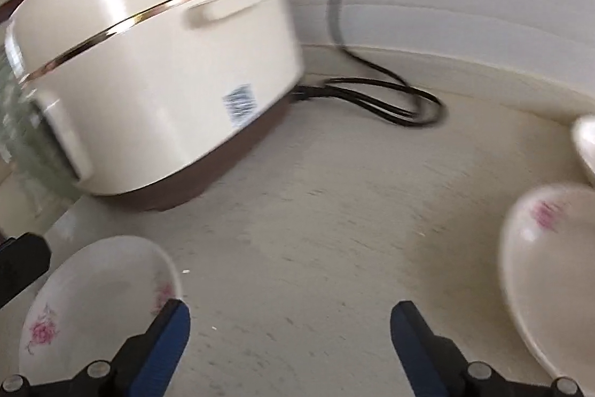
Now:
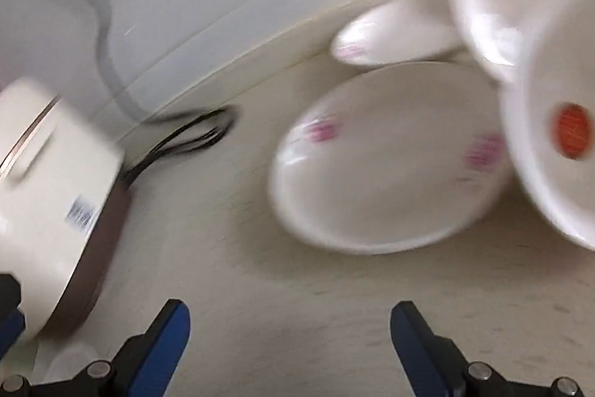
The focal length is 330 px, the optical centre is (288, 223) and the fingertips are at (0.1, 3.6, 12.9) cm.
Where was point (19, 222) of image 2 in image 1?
[167, 69]
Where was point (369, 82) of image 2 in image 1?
out of view
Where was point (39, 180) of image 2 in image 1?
[216, 40]
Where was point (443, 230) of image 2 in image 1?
out of view
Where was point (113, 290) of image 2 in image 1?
[220, 202]
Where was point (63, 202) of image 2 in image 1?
[230, 79]
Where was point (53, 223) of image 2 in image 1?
[205, 93]
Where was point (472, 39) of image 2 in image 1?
out of view
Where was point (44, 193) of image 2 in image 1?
[214, 57]
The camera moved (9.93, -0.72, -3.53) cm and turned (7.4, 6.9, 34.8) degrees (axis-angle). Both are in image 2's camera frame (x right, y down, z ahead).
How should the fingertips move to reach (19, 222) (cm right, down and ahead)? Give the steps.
Same point in image 1: (167, 69)
Lens distortion: too large to triangulate
Depth ≈ 21.8 cm
Right of the camera ≈ -23.7 cm
Down from the camera ≈ -0.1 cm
From the fingertips = (right, down, depth) − fingertips = (-23.7, -0.1, 21.8) − (0.1, 3.6, 12.9) = (-23.8, -3.7, 8.9) cm
Is that point where the fingertips would close? no
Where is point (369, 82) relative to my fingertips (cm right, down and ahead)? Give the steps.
Same point in image 1: out of view, so can't triangulate
Depth ≈ 22.4 cm
Right of the camera ≈ 6.0 cm
Down from the camera ≈ -10.5 cm
From the fingertips = (right, down, depth) − fingertips = (6.0, -10.5, 22.4) − (0.1, 3.6, 12.9) = (5.9, -14.1, 9.5) cm
Is that point where the fingertips would close? no
